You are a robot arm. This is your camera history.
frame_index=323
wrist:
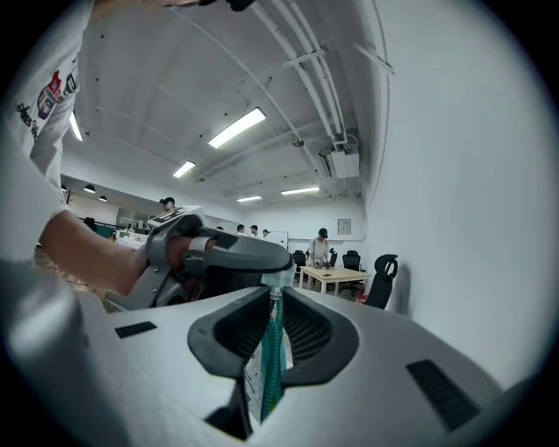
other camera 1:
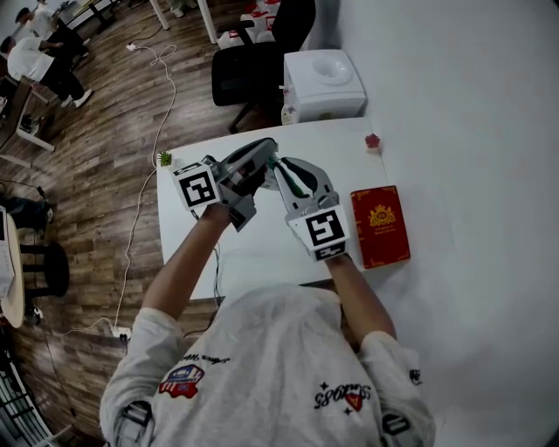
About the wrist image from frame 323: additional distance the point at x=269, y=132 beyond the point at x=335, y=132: 95 centimeters
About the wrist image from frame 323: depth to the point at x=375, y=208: 197 centimeters
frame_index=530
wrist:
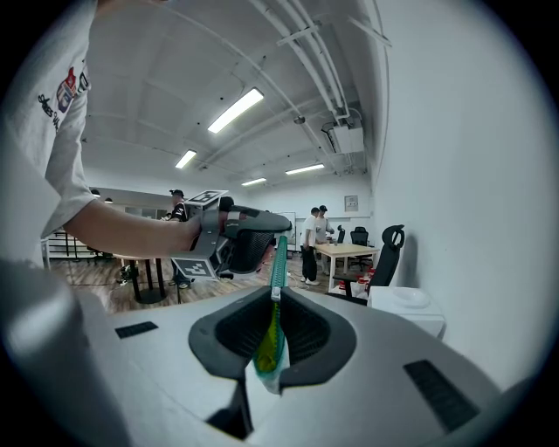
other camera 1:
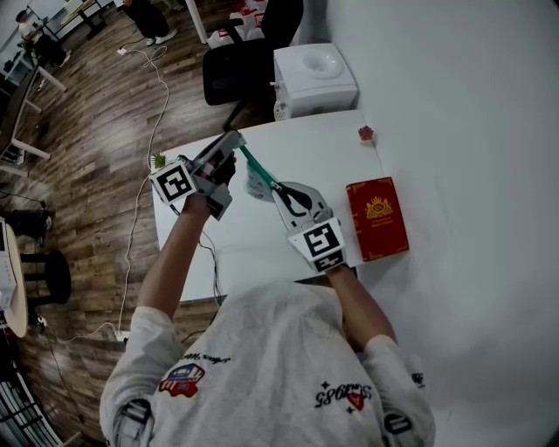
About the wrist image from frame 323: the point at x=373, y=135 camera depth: 144 centimeters
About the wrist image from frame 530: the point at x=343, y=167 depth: 414 centimeters
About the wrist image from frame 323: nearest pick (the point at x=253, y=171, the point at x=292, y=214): the point at x=253, y=171
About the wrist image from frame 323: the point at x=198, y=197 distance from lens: 509 centimeters
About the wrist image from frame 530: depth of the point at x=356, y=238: 346 centimeters
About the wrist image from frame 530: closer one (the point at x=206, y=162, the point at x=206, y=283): the point at x=206, y=283
